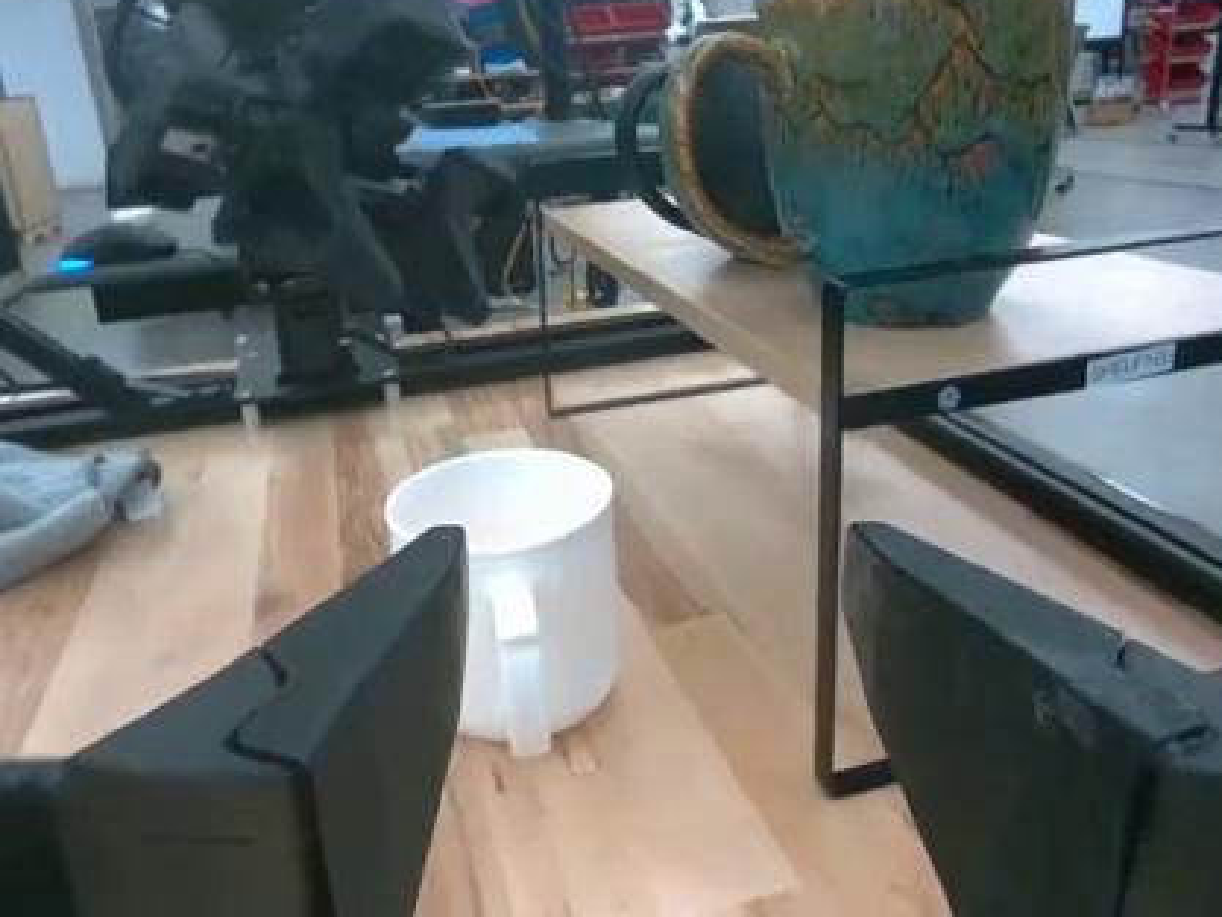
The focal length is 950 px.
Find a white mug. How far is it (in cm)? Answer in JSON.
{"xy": [526, 496], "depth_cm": 39.6}
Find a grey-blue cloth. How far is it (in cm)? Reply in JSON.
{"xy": [7, 505], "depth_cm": 52.2}
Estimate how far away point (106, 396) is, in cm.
71.8
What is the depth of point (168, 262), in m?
1.013
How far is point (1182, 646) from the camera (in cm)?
39.1
